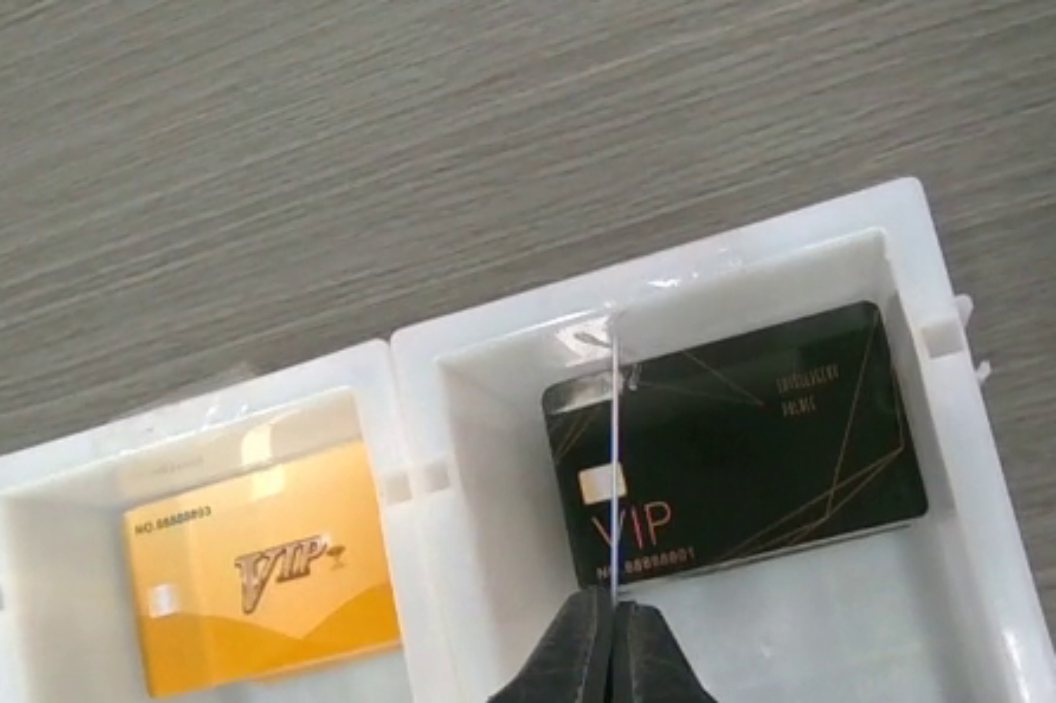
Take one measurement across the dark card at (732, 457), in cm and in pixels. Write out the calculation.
Physical size: about 5.2 cm
Edges: (705, 347), (756, 553)
Apparent size = sqrt((756 - 705)^2 + (553 - 347)^2) = 212 px
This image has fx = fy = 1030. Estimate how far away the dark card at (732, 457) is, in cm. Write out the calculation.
Distance = focal length * physical size / apparent size = 1030 * 5.2 / 212 = 25.3 cm
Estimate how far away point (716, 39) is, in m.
0.305
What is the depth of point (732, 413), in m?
0.249
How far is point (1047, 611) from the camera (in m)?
0.271
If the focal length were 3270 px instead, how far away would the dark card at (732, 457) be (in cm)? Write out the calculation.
Distance = focal length * physical size / apparent size = 3270 * 5.2 / 212 = 80.2 cm
